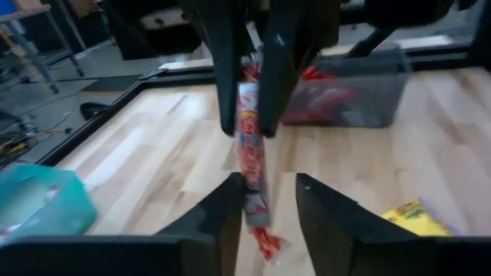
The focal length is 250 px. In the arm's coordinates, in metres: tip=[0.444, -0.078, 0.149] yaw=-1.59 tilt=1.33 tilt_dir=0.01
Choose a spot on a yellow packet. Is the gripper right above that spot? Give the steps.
Yellow packet: at (411, 217)
Spot straight below the gripper: (270, 183)
Gap right in the image ~ 0.123 m
Gap up in the image ~ 0.067 m, ignoring height (the point only appears below the landing spot because of the viewpoint)
Image right, in the arm's axes = (cos(yaw), sin(yaw)) = (cos(-1.59), sin(-1.59)) = (-0.019, -1.000)
Image up, in the arm's axes = (-sin(yaw), cos(yaw)) = (1.000, -0.019)
Move = gap right * image right + gap up * image up = 0.123 * (-0.019, -1.000) + 0.067 * (1.000, -0.019) = (0.065, -0.124) m
New position = tip + move = (0.444, -0.078) + (0.065, -0.124) = (0.509, -0.202) m
Length of the move = sqrt(0.065**2 + (-0.124)**2) = 0.140 m
Lined up (within 0.02 m)? 0.140 >= 0.02, so no
